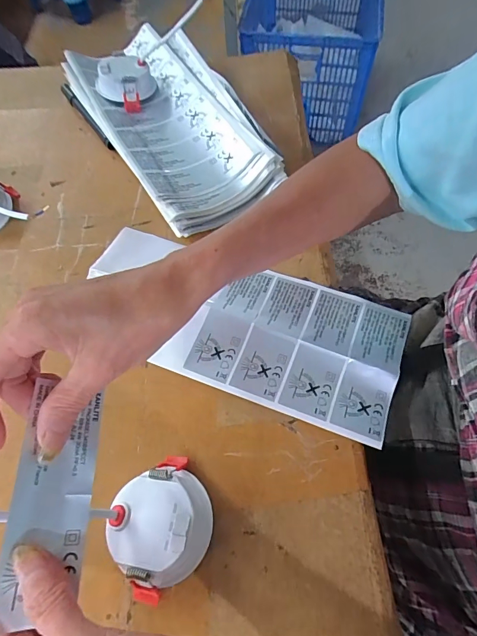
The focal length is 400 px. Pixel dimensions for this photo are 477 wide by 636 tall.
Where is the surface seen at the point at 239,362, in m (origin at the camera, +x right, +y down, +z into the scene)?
(0.001, 0.038, 0.334)

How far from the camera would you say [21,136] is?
1.631ft

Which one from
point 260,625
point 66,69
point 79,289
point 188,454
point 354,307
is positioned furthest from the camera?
point 66,69

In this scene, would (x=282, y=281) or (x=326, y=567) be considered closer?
(x=326, y=567)

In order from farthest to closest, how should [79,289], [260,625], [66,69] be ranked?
[66,69] → [260,625] → [79,289]

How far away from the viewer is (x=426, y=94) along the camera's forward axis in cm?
28.7

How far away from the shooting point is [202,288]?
0.226 m

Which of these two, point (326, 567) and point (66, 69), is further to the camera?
point (66, 69)

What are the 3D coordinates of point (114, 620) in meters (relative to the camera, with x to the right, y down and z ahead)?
(-0.080, 0.196, 0.256)

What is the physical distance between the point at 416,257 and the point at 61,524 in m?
1.335

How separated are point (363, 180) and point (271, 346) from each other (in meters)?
0.150

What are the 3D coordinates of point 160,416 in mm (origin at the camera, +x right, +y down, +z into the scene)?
(-63, 80, 321)

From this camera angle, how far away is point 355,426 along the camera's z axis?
0.999 ft

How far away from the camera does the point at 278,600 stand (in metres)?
0.258

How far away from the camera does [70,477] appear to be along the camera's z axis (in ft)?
0.716

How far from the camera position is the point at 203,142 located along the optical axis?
448mm

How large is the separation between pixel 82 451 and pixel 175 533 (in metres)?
0.081

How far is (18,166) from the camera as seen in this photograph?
0.473 metres

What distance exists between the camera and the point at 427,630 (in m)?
0.348

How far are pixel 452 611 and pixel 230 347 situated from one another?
0.955 feet

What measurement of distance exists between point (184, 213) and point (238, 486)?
0.254 m

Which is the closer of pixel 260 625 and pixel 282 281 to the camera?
pixel 260 625

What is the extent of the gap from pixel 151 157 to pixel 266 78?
0.216 m
